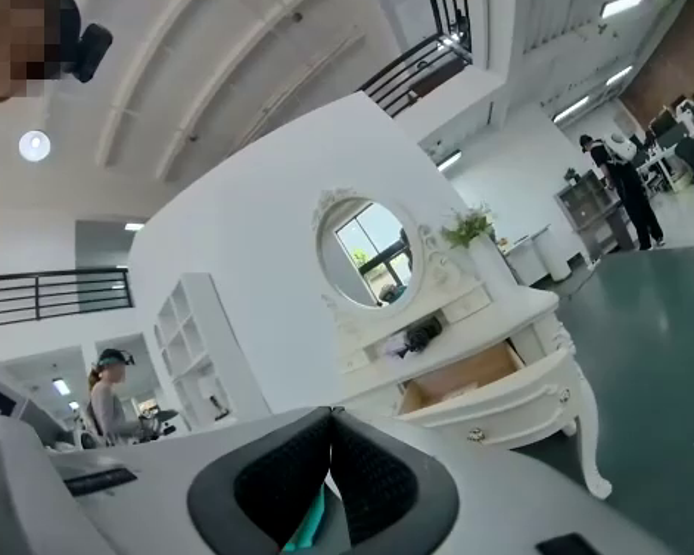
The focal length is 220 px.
The scene depth at the drawer @ [458, 374] is 57cm.
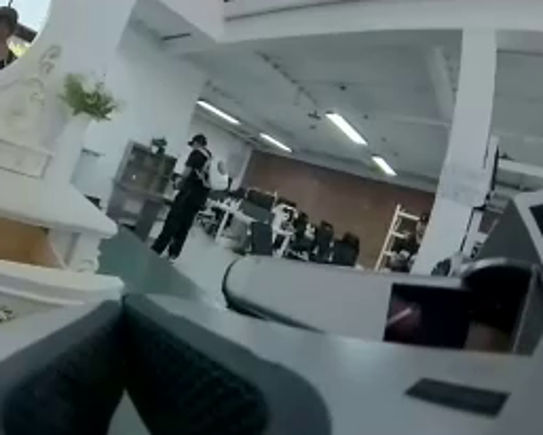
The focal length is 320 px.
The scene depth at pixel [324, 1] is 247cm.
